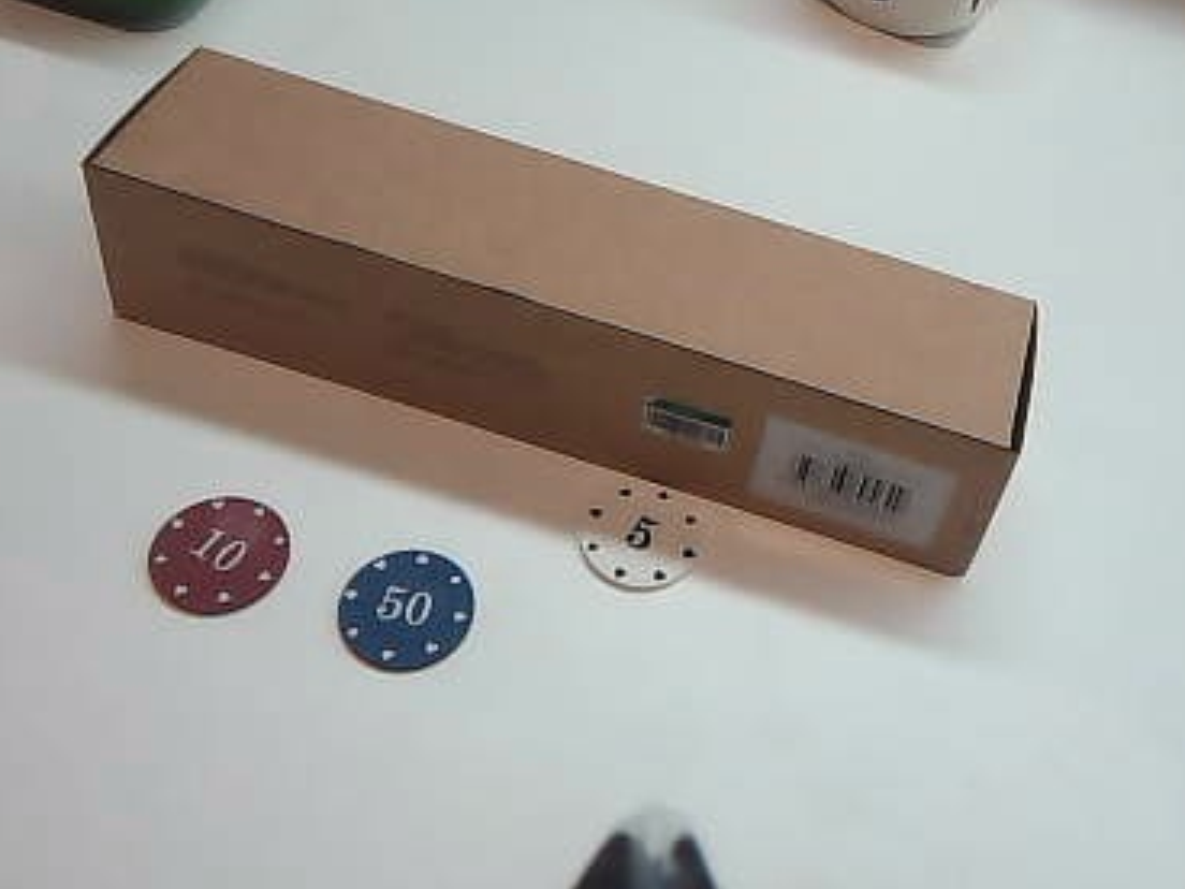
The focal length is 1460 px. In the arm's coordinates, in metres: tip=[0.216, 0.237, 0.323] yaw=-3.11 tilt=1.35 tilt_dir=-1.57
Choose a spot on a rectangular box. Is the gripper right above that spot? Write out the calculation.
Rectangular box: at (561, 310)
Spot straight below the gripper: below the image
Error right in the image ≈ -0.034 m
Error up in the image ≈ 0.257 m
Image right, in the arm's axes = (cos(yaw), sin(yaw)) = (cos(-3.11), sin(-3.11)) = (-1.000, -0.032)
Image up, in the arm's axes = (-sin(yaw), cos(yaw)) = (0.032, -1.000)
Move = error right * image right + error up * image up = -0.034 * (-1.000, -0.032) + 0.257 * (0.032, -1.000) = (0.042, -0.256) m
Goal = tip + move = (0.216, 0.237) + (0.042, -0.256) = (0.258, -0.019) m
Length of the move = sqrt(0.042^2 + (-0.256)^2) = 0.259 m
Lined up (within 0.02 m)? 0.259 >= 0.02, so no
